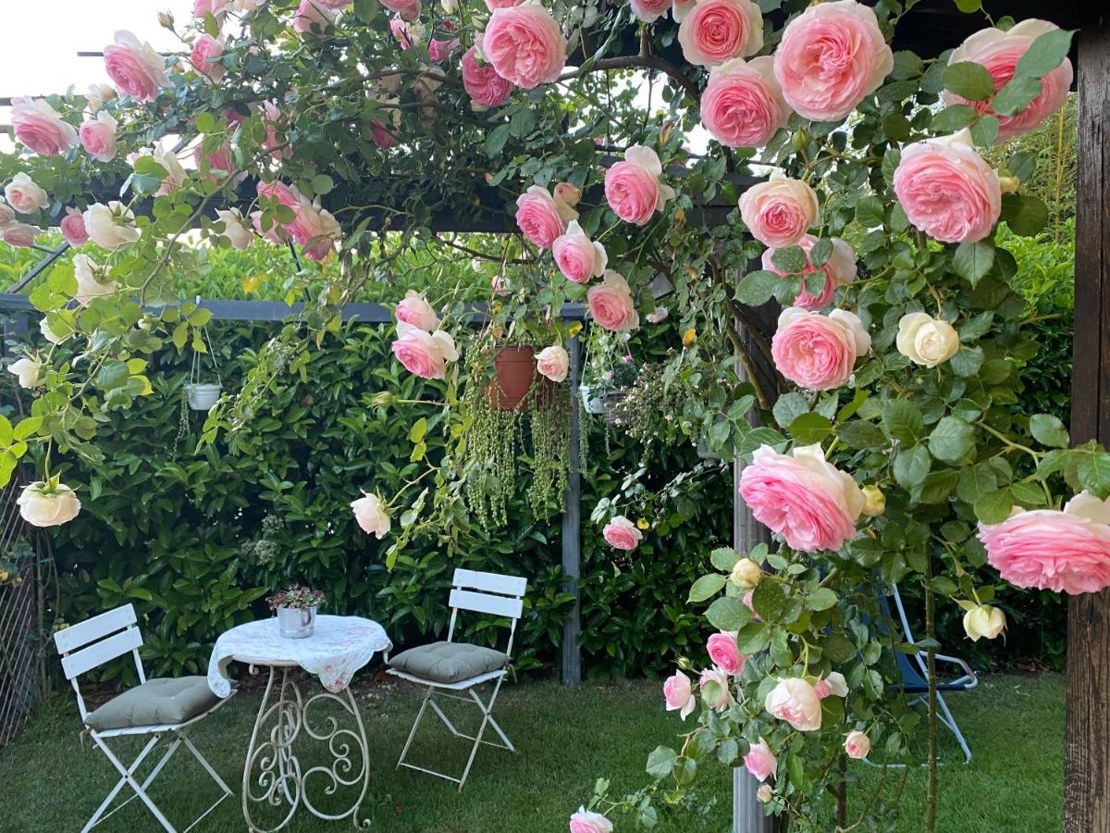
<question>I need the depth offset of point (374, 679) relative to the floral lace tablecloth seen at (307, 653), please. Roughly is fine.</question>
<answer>1.3m</answer>
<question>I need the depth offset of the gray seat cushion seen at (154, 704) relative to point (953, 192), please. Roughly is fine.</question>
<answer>2.0m</answer>
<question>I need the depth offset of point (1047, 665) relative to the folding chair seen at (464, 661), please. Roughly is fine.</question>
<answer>1.2m</answer>
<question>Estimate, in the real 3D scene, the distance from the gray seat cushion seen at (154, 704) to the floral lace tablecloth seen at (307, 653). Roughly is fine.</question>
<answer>0.5m</answer>
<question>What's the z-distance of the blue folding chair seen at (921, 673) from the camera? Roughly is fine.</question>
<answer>4.5m</answer>
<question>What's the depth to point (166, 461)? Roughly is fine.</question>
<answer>4.9m</answer>
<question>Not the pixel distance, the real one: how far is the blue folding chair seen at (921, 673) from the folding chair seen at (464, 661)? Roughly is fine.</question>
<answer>1.7m</answer>
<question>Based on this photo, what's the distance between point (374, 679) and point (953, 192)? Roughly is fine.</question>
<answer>4.0m</answer>
